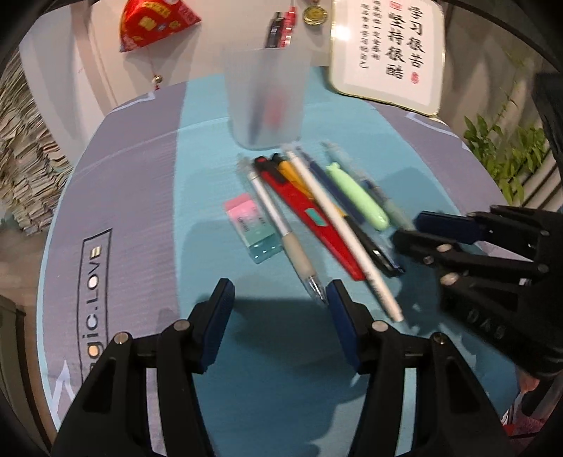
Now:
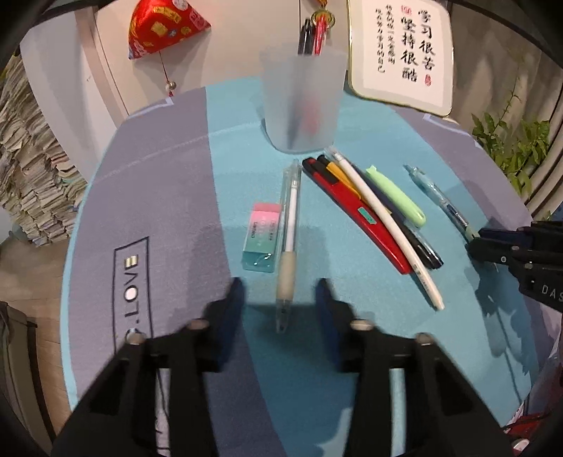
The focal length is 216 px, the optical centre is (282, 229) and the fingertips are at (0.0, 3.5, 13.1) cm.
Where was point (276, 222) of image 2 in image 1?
[234, 219]
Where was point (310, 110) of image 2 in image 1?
[273, 105]
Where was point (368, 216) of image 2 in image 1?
[318, 217]
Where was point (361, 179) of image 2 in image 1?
[314, 178]
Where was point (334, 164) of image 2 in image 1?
[287, 163]
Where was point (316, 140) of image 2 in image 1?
[279, 135]
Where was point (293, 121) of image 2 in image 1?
[256, 116]
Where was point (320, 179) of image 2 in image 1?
[269, 179]
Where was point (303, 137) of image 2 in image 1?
[266, 132]
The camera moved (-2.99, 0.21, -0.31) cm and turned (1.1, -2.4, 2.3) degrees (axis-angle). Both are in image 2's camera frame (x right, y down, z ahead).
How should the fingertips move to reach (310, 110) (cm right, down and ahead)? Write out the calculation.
In image 1: (273, 105)
Lens distortion: too large to triangulate
Estimated depth ≈ 15.5 cm
Right of the camera ≈ 2.2 cm
Down from the camera ≈ -9.6 cm
From the fingertips = (right, down, depth) − fingertips = (2.2, -9.6, 15.5) − (0.0, 3.5, 13.1) = (2.2, -13.1, 2.4) cm
Between the fingers? no
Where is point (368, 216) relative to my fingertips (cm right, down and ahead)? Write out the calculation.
In image 1: (318, 217)
Lens distortion: too large to triangulate
Estimated depth ≈ 14.6 cm
Right of the camera ≈ 6.2 cm
Down from the camera ≈ -1.0 cm
From the fingertips = (right, down, depth) − fingertips = (6.2, -1.0, 14.6) − (0.0, 3.5, 13.1) = (6.2, -4.5, 1.5) cm
Between the fingers? no
